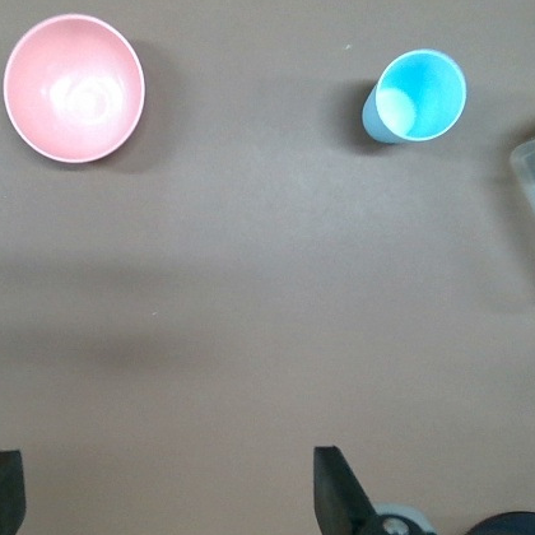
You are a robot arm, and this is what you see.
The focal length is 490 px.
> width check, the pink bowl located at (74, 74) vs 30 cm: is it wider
No.
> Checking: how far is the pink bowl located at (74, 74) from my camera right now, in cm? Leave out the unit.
49.5
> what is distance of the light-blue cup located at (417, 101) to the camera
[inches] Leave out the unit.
19.0
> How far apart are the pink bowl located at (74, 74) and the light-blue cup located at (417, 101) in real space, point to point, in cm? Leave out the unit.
34.2
